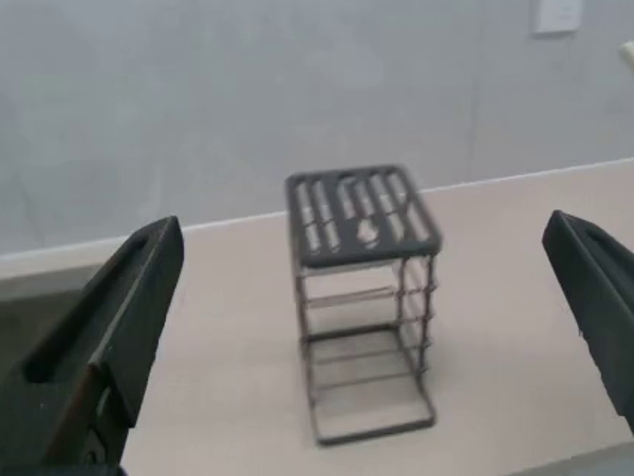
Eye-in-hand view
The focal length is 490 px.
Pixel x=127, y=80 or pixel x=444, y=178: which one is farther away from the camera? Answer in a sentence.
Checking pixel x=127, y=80 against pixel x=444, y=178, the farther from the camera turns out to be pixel x=444, y=178.
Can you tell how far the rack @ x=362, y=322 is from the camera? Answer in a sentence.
Looking through the camera, the rack @ x=362, y=322 is about 24.4 inches away.
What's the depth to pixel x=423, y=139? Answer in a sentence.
In this image, the depth of pixel x=423, y=139 is roughly 36.2 inches.
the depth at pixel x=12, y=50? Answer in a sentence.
From the lens, pixel x=12, y=50 is about 27.7 inches away.
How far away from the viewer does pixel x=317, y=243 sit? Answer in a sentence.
Pixel x=317, y=243 has a depth from the camera of 14.8 inches.
